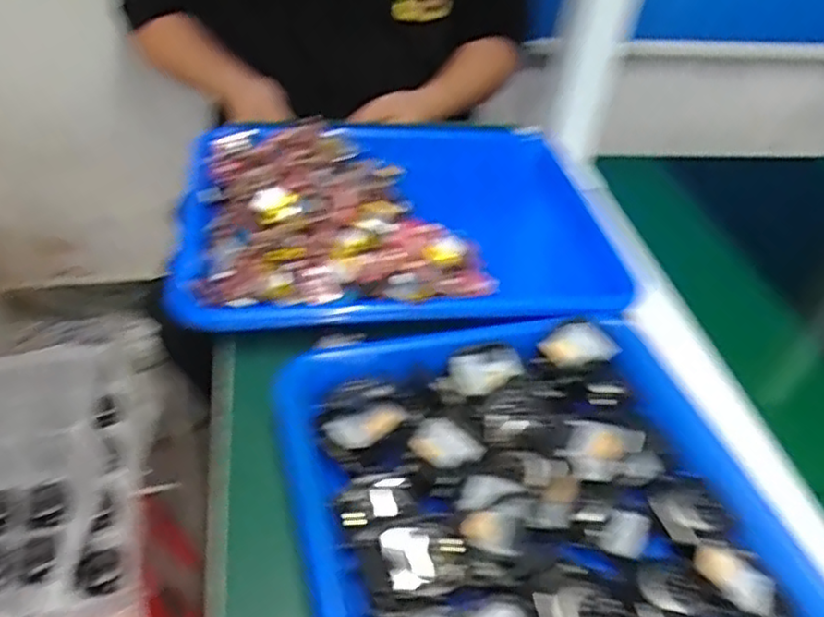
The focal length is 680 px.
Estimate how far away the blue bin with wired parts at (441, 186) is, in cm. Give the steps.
Edges: (165, 280), (634, 283)
True size ≈ 37.7 cm
Size in the image = sqrt((634 - 165)^2 + (283 - 280)^2) = 469 px
Depth = focal length * true size / size in the image = 680 * 37.7 / 469 = 54.7 cm
